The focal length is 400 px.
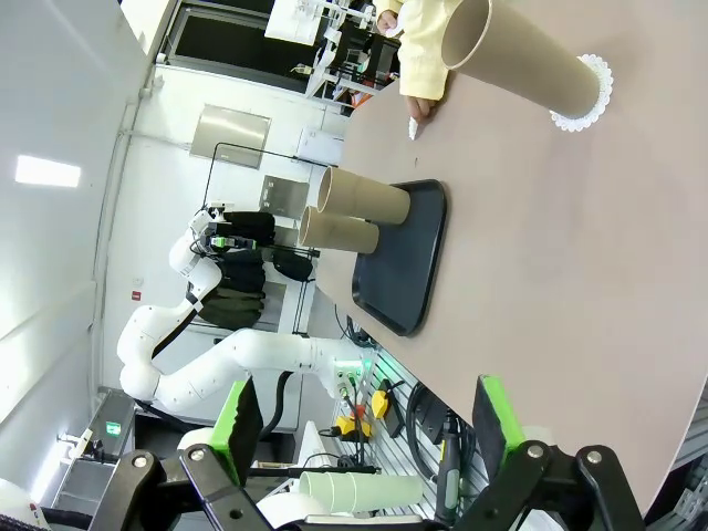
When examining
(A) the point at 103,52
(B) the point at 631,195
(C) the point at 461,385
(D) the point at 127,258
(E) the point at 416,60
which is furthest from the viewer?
(D) the point at 127,258

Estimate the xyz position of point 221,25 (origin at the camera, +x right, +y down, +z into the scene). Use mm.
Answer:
(-1579, -2995, 3882)

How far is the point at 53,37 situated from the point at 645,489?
3036mm

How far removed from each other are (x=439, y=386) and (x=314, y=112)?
4358 mm

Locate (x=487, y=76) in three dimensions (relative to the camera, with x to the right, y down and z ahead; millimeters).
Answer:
(120, -184, 318)

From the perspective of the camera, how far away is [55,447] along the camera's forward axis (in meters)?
2.805

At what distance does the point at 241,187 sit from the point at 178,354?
2.063 meters

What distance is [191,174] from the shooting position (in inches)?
160.22

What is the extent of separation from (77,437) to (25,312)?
6.991 feet

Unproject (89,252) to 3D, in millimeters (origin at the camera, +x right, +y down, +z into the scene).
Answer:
(-2648, -266, 3362)

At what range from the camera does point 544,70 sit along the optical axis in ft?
0.987

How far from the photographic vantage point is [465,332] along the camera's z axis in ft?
1.670

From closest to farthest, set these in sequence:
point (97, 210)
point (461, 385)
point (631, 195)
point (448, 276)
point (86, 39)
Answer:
point (631, 195) → point (461, 385) → point (448, 276) → point (86, 39) → point (97, 210)

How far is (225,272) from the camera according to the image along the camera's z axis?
4.067m

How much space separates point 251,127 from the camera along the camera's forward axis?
4157mm

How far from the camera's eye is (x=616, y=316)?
0.971 ft

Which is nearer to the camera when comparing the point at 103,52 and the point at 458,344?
the point at 458,344

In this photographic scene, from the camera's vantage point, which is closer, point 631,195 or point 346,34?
point 631,195

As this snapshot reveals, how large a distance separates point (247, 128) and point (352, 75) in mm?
1654

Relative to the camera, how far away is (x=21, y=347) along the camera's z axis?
2.081 metres

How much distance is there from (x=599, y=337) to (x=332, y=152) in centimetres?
432.2

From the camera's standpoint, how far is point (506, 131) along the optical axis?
0.482m

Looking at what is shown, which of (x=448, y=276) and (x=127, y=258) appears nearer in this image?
(x=448, y=276)
